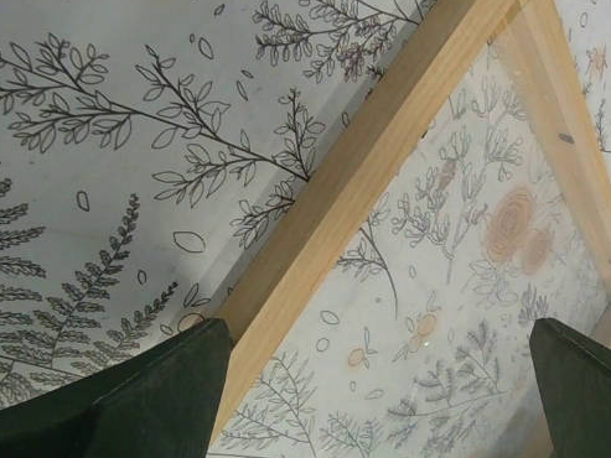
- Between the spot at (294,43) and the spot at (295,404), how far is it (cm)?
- 12.9 cm
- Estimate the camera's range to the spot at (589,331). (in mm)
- 377 mm
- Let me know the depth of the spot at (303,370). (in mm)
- 199 mm
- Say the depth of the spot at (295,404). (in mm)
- 203 mm
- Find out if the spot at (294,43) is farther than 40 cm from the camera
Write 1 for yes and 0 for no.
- 0
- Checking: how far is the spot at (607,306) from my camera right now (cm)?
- 38.1 cm
